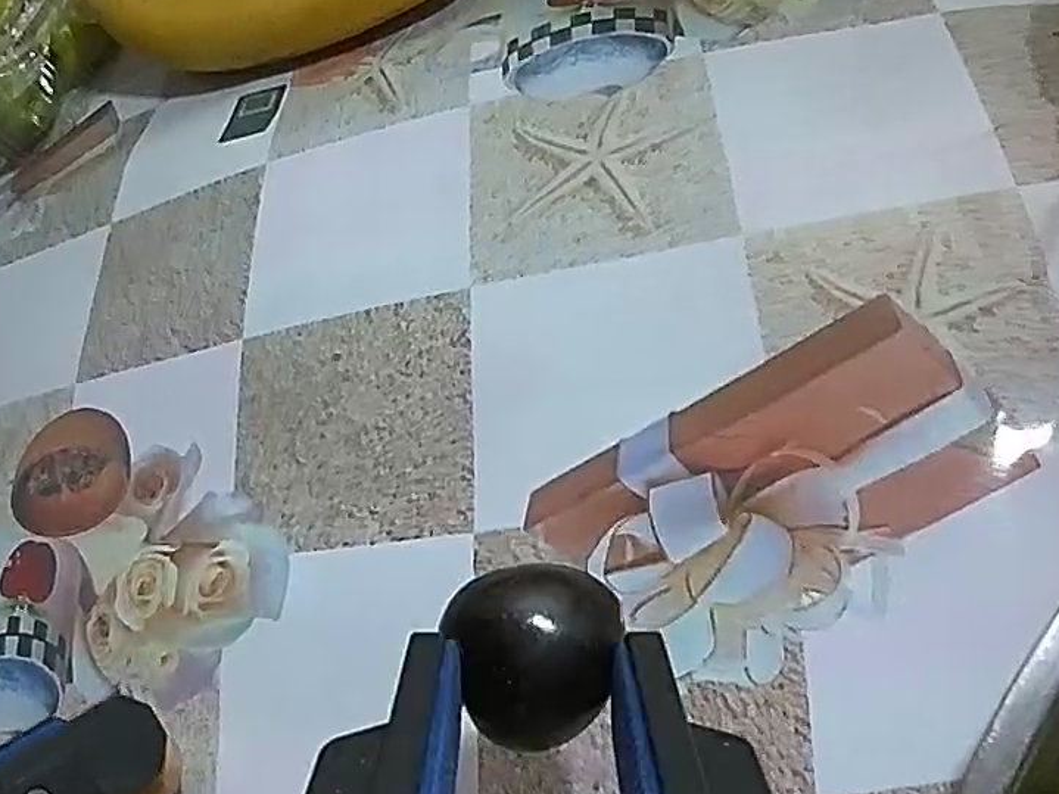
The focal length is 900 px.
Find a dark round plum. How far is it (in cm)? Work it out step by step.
Pixel: (538, 659)
Opposite edges: (513, 566), (568, 741)
Span in the image = √((568 - 513)² + (741 - 566)²) = 183 px
True span ≈ 2.7 cm
Distance = focal length · true span / span in the image = 900 · 2.7 / 183 = 13.3 cm
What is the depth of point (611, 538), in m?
0.185
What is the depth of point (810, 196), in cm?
19.9
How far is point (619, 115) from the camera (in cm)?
22.7
